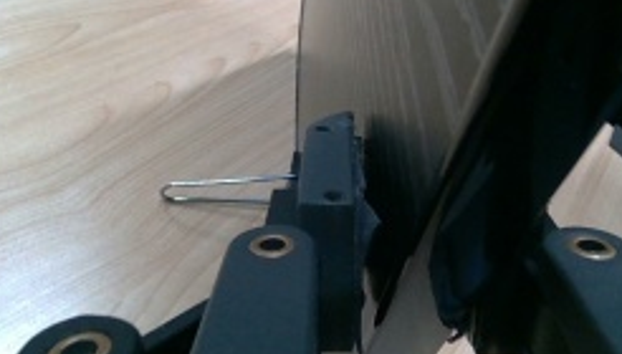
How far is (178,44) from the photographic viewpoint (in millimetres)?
365

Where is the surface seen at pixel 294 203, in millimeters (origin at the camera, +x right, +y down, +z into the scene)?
(-3, 5, 102)

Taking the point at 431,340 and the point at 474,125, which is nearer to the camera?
the point at 474,125

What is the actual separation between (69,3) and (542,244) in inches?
13.66

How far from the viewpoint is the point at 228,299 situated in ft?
0.220

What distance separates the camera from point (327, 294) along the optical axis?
0.086 m

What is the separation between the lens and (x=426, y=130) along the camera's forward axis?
7.5 cm

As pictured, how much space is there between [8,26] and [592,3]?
13.45 inches

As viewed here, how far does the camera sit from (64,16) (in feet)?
1.112

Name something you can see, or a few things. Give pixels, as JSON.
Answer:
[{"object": "thin wire clip", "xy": [223, 188]}]

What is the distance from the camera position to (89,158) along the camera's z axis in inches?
11.45

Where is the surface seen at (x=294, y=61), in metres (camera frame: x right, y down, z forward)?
(-0.011, -0.085, 0.402)

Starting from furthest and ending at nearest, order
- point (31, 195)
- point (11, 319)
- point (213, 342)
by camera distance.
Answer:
point (31, 195) → point (11, 319) → point (213, 342)

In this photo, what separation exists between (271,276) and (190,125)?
271 millimetres

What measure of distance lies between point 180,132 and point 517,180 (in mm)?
281

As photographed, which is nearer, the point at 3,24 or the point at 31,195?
the point at 31,195

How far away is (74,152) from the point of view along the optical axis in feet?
0.946

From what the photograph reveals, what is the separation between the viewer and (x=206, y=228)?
0.967ft
